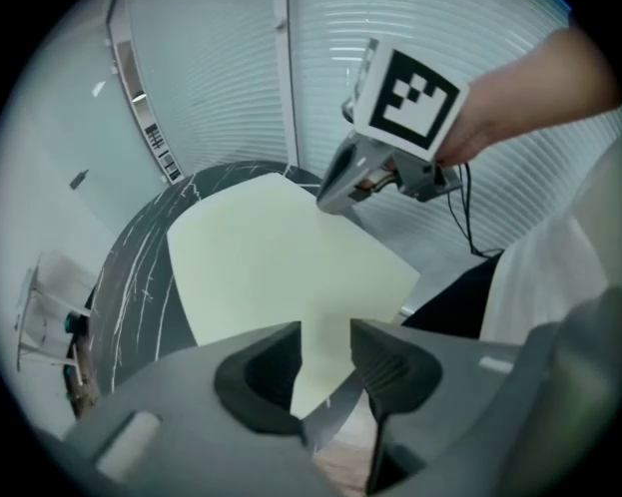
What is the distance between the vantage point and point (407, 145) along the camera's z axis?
0.119 metres

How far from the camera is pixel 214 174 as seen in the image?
0.425 meters

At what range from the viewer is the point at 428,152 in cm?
11.6

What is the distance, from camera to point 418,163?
123 mm

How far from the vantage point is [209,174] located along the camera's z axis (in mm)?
426

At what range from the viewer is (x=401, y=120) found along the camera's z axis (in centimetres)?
11.1
